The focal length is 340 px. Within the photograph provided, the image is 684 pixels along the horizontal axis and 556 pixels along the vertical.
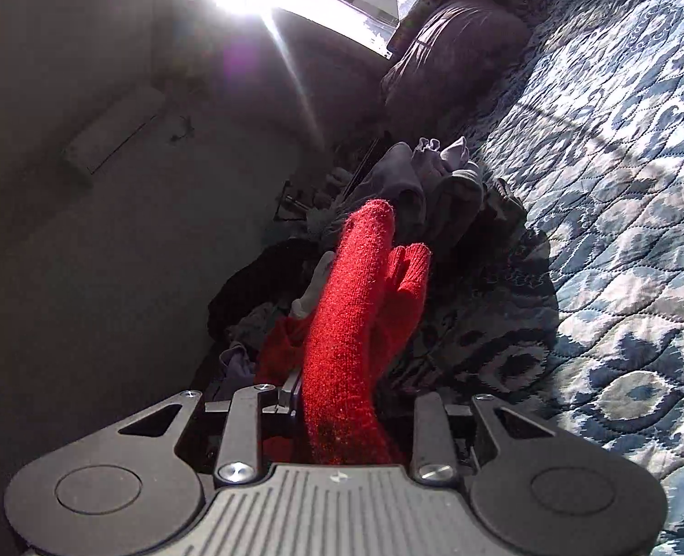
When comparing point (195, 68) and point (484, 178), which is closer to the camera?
point (484, 178)

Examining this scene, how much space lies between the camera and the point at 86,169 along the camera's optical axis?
62.50 inches

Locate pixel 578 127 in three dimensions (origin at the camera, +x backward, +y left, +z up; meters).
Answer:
(-0.375, -0.348, 0.226)

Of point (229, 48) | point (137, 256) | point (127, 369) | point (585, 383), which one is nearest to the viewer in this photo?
point (585, 383)

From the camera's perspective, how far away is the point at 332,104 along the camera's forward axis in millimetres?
1910

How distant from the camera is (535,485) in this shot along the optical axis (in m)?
0.05

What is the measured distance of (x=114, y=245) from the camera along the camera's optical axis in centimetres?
154.6

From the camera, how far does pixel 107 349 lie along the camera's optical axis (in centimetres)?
134.2

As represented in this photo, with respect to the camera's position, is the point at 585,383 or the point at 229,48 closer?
the point at 585,383

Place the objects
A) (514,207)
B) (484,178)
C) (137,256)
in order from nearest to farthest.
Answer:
(514,207), (484,178), (137,256)

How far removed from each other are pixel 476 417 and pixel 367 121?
2038 mm

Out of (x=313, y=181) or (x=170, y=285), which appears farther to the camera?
(x=313, y=181)

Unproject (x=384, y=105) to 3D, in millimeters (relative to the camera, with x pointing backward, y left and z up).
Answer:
(-1208, -169, 677)

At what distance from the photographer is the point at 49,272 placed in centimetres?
133.0

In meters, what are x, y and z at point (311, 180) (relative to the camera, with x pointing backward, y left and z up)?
(-2.043, 0.184, 0.600)

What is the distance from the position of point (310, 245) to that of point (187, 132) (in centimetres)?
131.9

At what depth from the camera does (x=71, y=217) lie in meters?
1.49

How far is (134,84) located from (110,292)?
1.52 m

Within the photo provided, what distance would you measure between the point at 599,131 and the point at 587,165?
64mm

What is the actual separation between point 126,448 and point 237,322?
1.47 m

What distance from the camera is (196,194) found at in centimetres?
184.2

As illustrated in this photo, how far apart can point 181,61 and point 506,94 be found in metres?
2.30

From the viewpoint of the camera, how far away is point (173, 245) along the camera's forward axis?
5.518 ft
